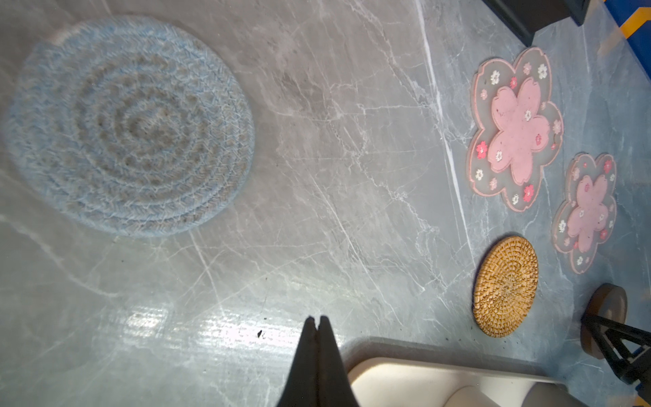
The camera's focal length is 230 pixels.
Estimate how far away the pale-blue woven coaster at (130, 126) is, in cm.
11.3
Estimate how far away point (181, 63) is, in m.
0.125
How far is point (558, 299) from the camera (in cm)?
30.5
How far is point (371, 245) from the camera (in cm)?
18.5
